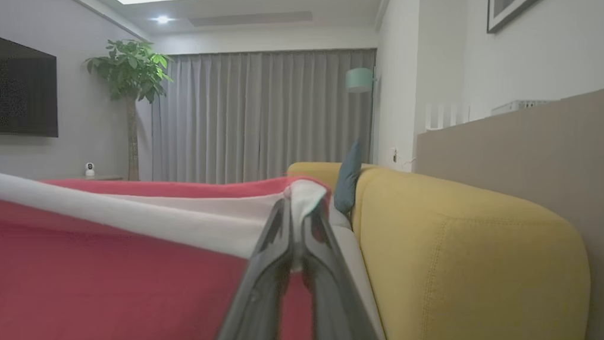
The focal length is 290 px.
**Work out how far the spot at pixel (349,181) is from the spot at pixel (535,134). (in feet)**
They're about 4.1 ft apart.

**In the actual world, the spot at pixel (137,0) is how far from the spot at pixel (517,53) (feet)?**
Close to 11.4 ft.

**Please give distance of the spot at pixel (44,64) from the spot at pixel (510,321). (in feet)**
Roughly 11.4 ft in a straight line.

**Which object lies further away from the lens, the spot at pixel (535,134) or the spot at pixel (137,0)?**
The spot at pixel (137,0) is more distant.

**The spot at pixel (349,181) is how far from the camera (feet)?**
Roughly 6.2 ft.

